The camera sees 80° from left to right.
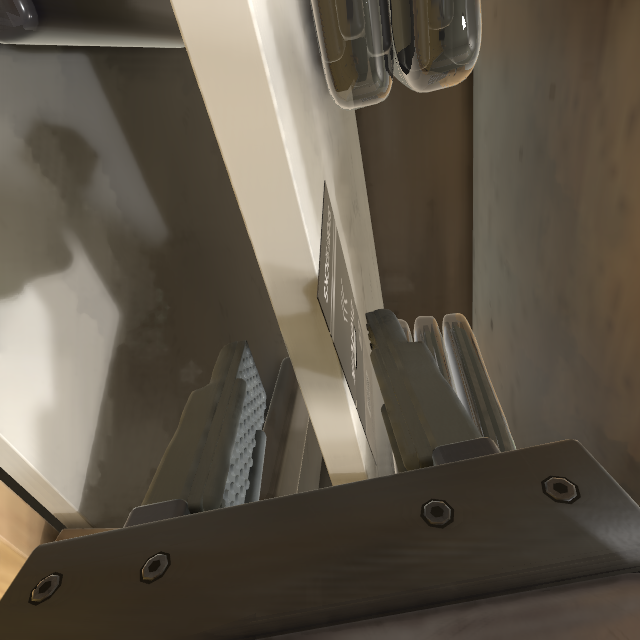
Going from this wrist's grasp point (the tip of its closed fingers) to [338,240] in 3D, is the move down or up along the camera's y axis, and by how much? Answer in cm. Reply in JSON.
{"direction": "up", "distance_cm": 5.0}

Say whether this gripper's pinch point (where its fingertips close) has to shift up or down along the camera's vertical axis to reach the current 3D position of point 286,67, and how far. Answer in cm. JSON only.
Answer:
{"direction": "up", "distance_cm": 8.6}

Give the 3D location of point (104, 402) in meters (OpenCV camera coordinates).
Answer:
(-0.126, 0.048, 0.224)

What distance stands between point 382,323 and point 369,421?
90 millimetres

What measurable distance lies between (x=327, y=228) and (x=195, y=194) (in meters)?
0.263

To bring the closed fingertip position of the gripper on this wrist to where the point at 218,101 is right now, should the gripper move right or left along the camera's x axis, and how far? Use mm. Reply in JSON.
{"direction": "left", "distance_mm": 22}

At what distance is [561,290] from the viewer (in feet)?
0.864

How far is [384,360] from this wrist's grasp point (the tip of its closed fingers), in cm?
4.5

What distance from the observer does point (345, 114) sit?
30.4 cm

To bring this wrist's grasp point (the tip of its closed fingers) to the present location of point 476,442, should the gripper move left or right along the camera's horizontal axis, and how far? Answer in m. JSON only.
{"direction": "right", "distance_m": 0.034}

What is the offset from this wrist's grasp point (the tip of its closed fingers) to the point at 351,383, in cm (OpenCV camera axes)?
(1.5, 1.2, 0.4)

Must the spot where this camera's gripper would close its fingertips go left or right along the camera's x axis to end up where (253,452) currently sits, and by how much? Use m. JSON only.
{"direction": "left", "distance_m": 0.019}

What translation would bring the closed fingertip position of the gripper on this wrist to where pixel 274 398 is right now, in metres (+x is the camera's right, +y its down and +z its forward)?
(-0.055, 0.085, 0.335)

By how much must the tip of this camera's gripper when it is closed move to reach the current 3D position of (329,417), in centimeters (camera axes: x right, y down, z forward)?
(0.6, 2.5, 0.3)

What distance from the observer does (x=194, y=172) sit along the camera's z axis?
14.39 inches

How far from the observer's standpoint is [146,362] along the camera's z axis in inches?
10.44

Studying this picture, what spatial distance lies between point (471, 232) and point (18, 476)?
525 millimetres

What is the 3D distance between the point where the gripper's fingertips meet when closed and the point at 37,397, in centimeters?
13.9

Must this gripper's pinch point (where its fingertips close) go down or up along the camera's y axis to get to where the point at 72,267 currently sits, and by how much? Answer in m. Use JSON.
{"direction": "up", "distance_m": 0.044}

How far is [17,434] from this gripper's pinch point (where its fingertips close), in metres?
0.140
